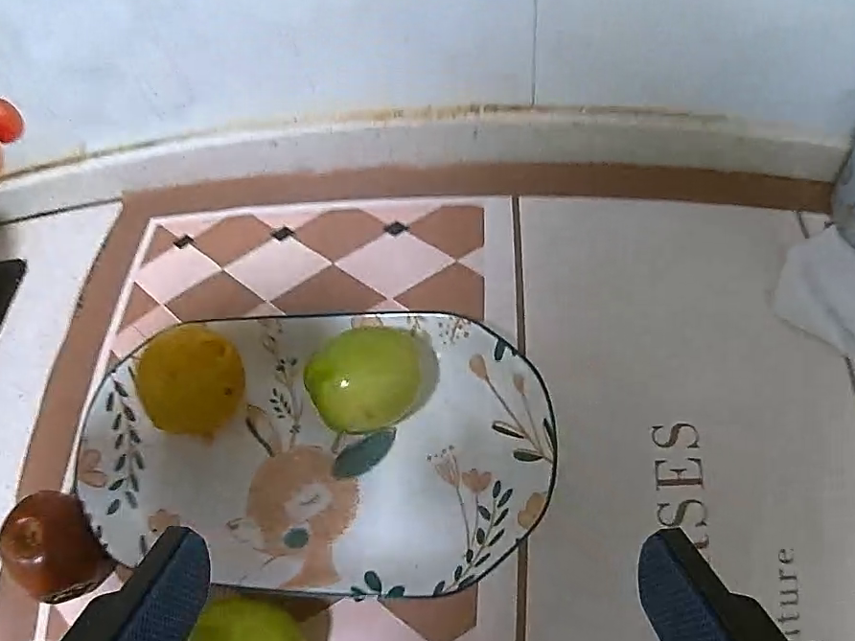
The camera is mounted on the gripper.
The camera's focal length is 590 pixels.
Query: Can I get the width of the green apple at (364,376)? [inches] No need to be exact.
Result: 2 in
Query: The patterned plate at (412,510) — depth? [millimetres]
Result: 297 mm
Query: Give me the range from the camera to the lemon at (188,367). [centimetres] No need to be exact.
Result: 29 cm
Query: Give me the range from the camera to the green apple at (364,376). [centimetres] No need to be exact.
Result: 28 cm
